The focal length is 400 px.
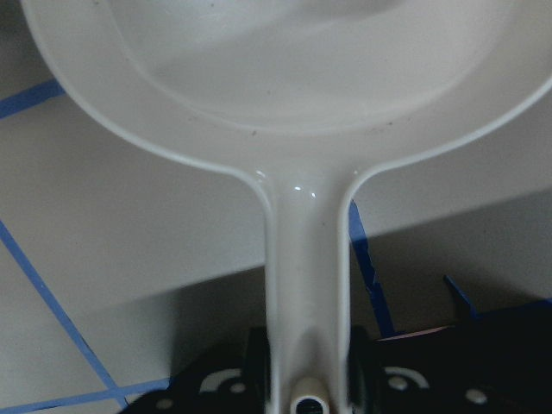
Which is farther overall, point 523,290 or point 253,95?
point 523,290

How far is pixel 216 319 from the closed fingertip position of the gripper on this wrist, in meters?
0.151

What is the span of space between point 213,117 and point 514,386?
0.215 m

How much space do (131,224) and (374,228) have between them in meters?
0.161

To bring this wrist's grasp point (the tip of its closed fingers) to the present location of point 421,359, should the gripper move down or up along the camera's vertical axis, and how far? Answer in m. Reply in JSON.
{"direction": "down", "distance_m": 0.039}

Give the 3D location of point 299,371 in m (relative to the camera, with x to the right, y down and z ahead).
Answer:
(0.008, 0.057, 0.141)

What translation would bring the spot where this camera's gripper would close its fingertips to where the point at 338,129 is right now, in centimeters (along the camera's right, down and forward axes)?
(1.8, -9.6, 3.6)

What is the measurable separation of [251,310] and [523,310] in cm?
18.5

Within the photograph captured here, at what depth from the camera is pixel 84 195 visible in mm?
263

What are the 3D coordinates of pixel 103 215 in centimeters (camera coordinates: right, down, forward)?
(-11.7, 0.5, 26.9)

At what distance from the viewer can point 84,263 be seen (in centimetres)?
28.7

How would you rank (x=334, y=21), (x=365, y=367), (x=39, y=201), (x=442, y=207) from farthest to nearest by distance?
(x=39, y=201), (x=442, y=207), (x=334, y=21), (x=365, y=367)

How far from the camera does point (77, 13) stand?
0.552 feet

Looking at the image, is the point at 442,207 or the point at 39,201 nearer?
the point at 442,207

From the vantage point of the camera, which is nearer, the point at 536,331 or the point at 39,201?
the point at 536,331

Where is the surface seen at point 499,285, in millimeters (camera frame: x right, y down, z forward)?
(147, 51, 264)

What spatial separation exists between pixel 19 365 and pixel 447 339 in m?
0.344

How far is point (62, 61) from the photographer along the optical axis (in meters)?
0.153

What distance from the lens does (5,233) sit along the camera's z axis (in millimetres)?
282

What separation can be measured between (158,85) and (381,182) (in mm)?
137

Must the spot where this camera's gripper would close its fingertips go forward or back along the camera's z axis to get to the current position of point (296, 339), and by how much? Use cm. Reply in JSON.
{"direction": "back", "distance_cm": 1.9}

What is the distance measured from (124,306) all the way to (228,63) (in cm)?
20.1

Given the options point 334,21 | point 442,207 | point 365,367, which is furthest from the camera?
point 442,207

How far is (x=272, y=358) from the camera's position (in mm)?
140

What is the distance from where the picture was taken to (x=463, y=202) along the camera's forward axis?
24.2cm

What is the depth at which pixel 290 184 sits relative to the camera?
149mm

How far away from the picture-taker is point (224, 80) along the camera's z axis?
199mm
